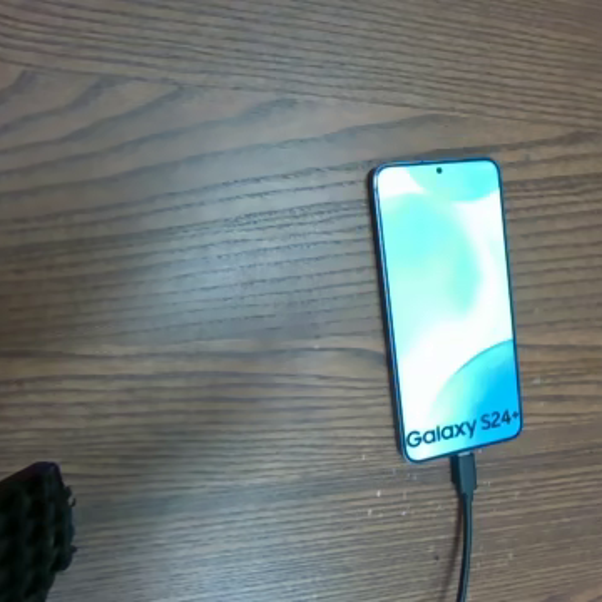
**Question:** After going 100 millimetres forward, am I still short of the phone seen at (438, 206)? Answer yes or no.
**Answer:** Yes.

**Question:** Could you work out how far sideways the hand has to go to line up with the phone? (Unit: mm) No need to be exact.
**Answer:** 56 millimetres to the right.

